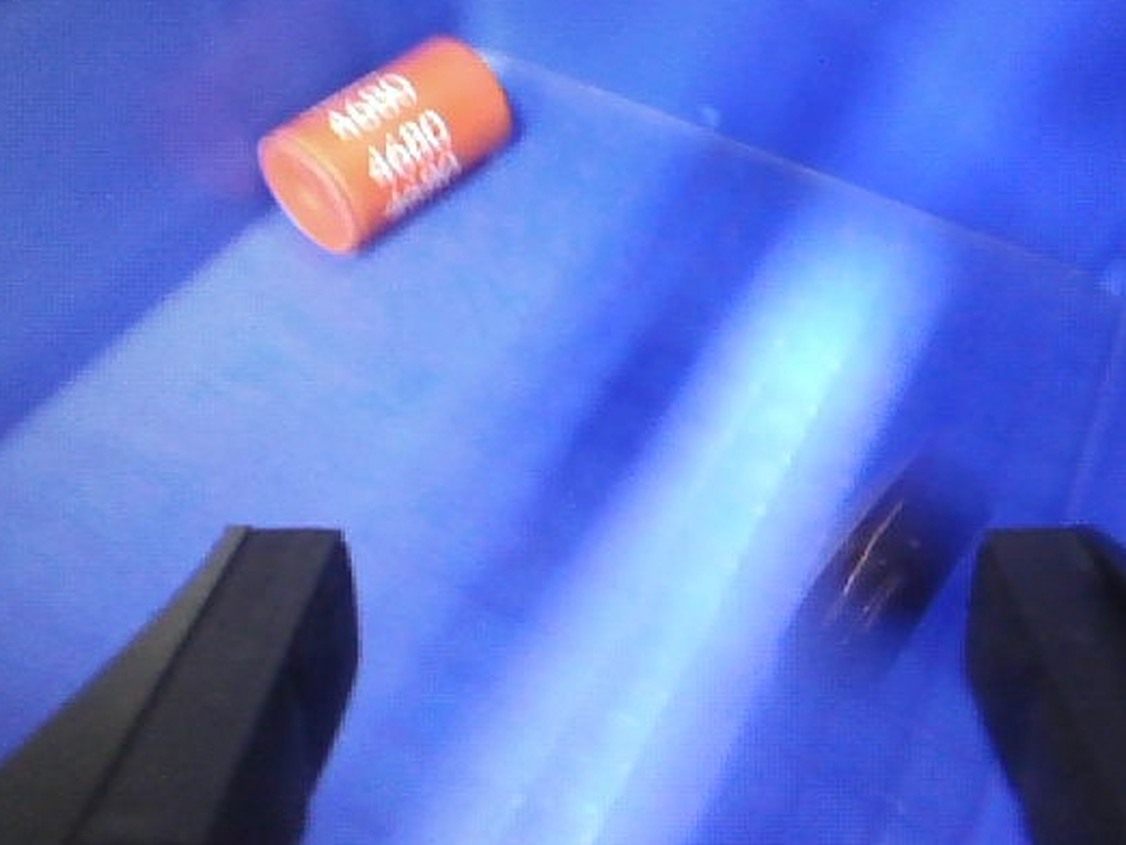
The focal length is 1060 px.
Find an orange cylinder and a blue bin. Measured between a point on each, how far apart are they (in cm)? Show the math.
Orange cylinder: pixel (380, 143), depth ≈ 38.9 cm
Blue bin: pixel (684, 26), depth ≈ 41.5 cm
Gap across the image ≈ 12.2 cm
Depth gap = 41.5 - 38.9 = 2.6 cm
Distance = sqrt(gap across the image^2 + depth gap^2) = sqrt(12.2^2 + 2.6^2) = 12.5 cm
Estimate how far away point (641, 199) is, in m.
0.43
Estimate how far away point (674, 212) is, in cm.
42.0
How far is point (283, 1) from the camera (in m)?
0.37
